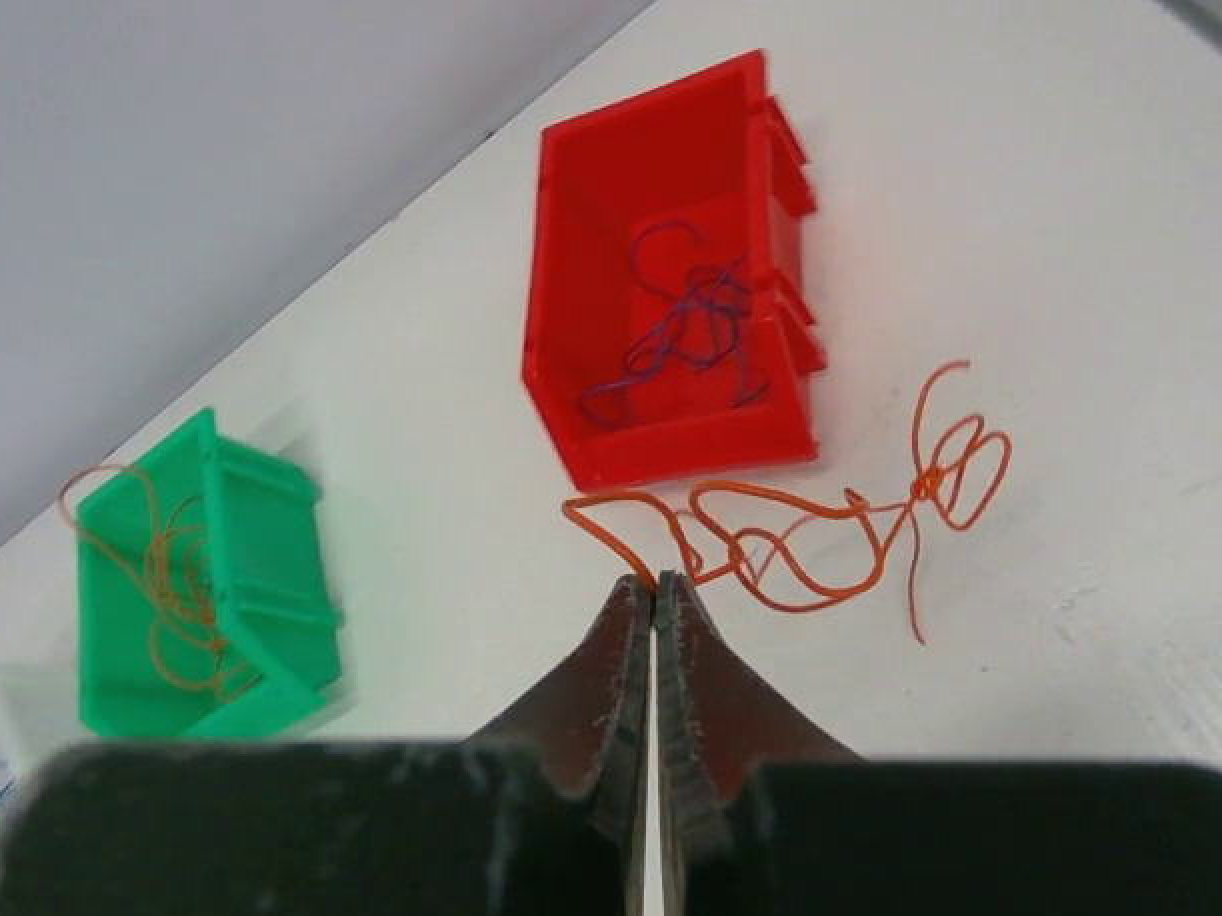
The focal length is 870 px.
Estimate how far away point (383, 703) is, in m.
0.470
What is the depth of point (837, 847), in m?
0.031
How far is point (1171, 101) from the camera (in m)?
0.374
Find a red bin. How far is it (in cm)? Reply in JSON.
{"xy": [677, 199], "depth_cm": 46.1}
